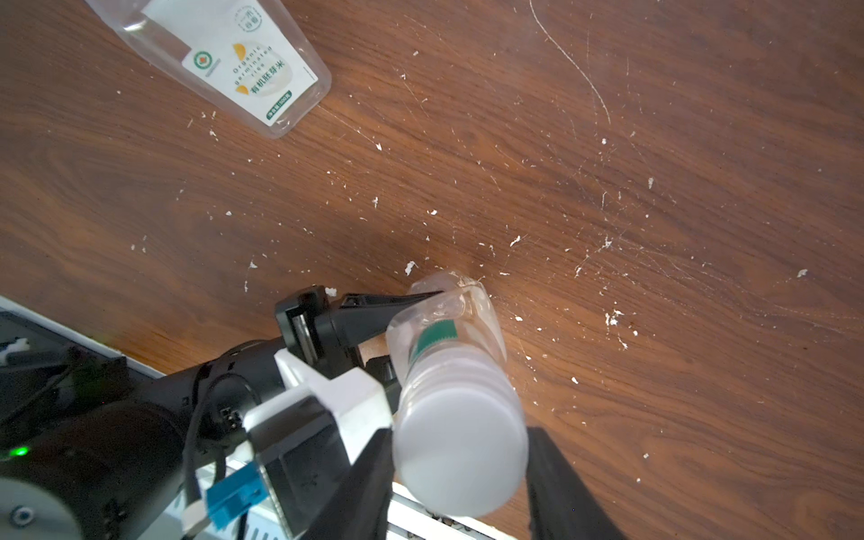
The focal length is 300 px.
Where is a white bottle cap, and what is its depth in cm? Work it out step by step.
Position in the image: (460, 434)
Edges: (393, 431), (526, 431)
Apparent span = 526 − 393 = 133 px
True span ≈ 3.7 cm
Depth = focal length × true span / apparent span = 300 × 3.7 / 133 = 8.3 cm
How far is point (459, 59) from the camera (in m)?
0.30
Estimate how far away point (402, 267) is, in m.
0.30
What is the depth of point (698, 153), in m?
0.30
